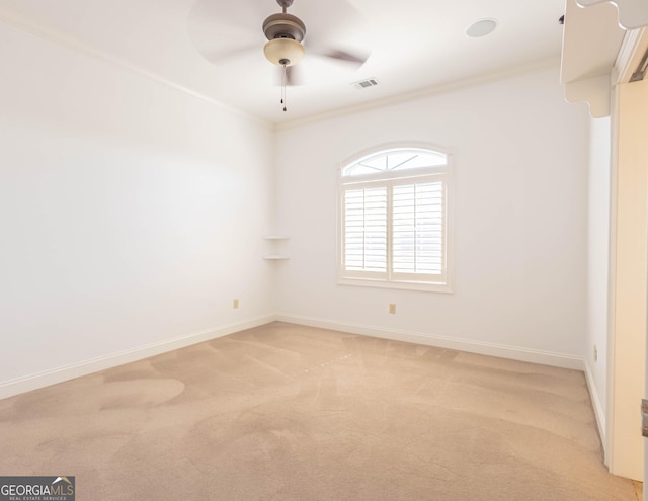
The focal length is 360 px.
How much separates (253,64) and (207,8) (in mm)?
1182

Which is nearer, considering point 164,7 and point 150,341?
point 164,7

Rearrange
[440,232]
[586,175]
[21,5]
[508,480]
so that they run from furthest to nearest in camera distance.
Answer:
[440,232] > [586,175] > [21,5] > [508,480]

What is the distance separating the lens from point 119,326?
11.3 feet

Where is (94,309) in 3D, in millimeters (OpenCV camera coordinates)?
(-2099, 537, 3273)

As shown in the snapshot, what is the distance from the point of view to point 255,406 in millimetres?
2553

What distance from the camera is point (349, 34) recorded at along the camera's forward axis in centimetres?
274

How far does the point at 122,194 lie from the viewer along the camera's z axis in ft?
11.3

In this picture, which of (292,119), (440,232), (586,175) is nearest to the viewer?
(586,175)

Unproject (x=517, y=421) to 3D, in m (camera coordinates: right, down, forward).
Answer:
(1.27, 1.12, 2.33)

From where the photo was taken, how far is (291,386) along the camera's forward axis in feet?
9.57

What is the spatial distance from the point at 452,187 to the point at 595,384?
216cm

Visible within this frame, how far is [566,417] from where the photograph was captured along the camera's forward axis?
7.82ft

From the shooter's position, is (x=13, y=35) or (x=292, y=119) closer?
(x=13, y=35)

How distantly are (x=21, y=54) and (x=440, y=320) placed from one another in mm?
4486

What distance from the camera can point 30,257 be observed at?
2.87m

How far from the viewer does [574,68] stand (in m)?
1.85

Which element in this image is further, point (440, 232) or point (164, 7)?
point (440, 232)

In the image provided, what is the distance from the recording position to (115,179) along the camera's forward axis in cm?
341

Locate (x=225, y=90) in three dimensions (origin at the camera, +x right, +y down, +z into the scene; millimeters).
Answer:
(-1121, -1817, 4062)

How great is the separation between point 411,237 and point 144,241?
9.51ft

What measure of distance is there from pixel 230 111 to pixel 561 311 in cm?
431

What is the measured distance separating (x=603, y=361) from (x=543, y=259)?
1432 mm
